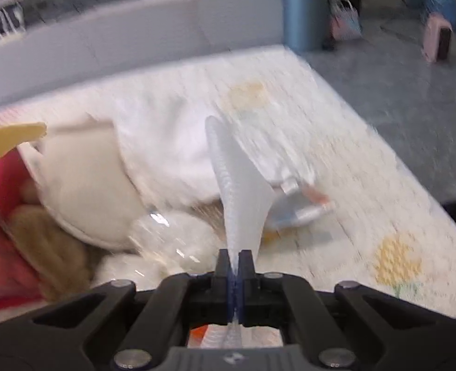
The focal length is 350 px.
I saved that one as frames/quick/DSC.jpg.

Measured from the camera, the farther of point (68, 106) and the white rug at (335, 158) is point (68, 106).
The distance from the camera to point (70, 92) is 0.559m.
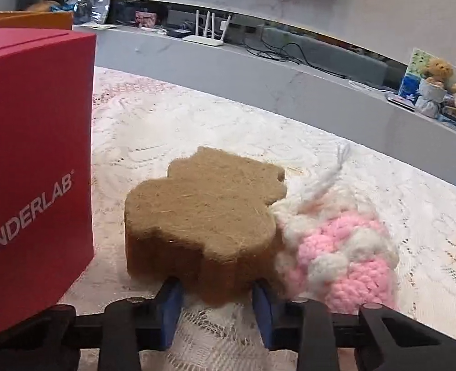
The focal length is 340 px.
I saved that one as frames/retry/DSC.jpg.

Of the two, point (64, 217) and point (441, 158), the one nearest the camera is point (64, 217).
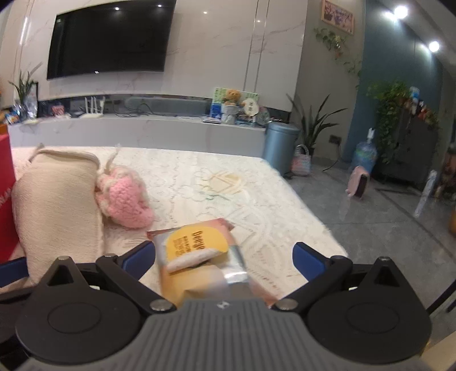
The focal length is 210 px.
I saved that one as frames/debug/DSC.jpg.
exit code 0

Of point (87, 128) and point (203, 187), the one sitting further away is point (87, 128).
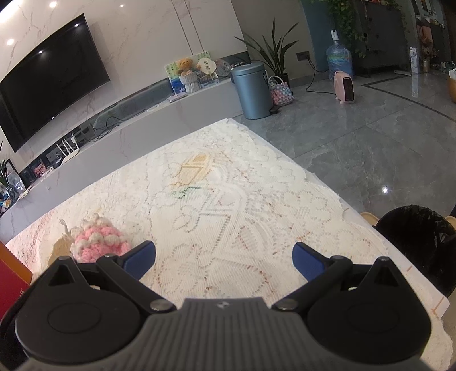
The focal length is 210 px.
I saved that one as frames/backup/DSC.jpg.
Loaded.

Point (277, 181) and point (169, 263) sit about 0.147m from each other.
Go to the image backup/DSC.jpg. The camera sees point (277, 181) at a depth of 0.240m.
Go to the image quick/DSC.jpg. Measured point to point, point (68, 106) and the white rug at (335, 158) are 0.419m apart.
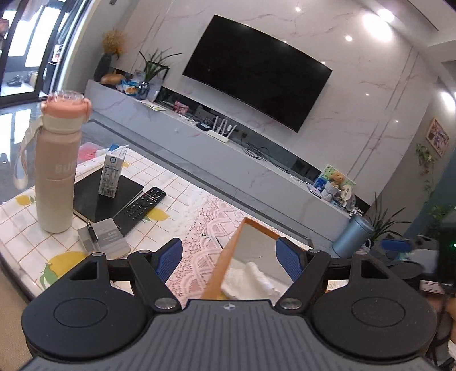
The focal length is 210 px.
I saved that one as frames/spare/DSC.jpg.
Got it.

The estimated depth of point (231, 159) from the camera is 1.719m.
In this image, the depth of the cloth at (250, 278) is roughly 0.433m.
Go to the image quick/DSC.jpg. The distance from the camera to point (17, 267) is 0.244m.
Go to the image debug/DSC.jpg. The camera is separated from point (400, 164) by 1.816m.
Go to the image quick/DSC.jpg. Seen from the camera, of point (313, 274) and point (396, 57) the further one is point (396, 57).
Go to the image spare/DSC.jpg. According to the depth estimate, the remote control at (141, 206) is 0.457m from the camera.
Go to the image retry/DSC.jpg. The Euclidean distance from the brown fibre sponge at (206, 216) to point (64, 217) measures 0.062m.
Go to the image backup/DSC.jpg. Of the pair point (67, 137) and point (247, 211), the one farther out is point (67, 137).
